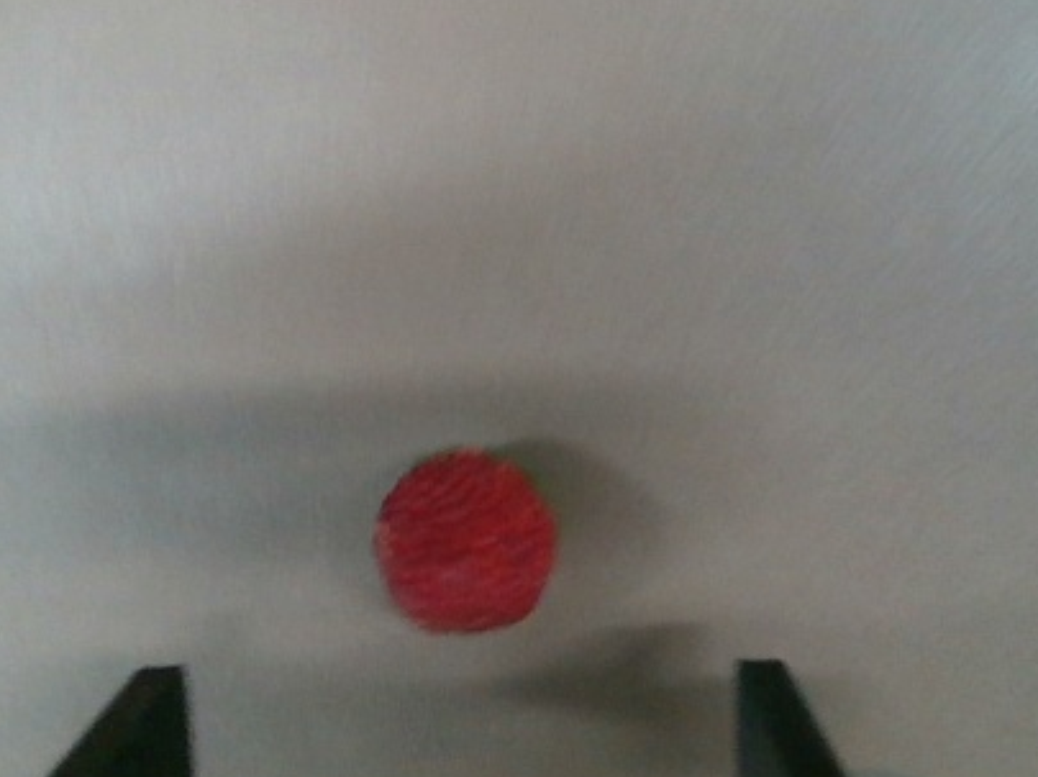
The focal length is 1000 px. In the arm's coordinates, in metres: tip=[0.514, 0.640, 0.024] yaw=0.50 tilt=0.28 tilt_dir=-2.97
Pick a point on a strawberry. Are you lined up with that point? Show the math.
Strawberry: at (465, 542)
Going straight down, the gripper lands at: (506, 632)
Gap right in the image ≈ 0.001 m
Gap up in the image ≈ 0.023 m
Image right, in the arm's axes = (cos(yaw), sin(yaw)) = (cos(0.50), sin(0.50)) = (0.878, 0.479)
Image up, in the arm's axes = (-sin(yaw), cos(yaw)) = (-0.479, 0.878)
Move = gap right × image right + gap up × image up = 0.001 × (0.878, 0.479) + 0.023 × (-0.479, 0.878) = (-0.010, 0.021) m
Target = tip + move = (0.514, 0.640) + (-0.010, 0.021) = (0.504, 0.661) m
Distance to move = √((-0.010)² + 0.021²) = 0.023 m
Lined up (within 0.02 m)? 0.023 ≥ 0.02, so no
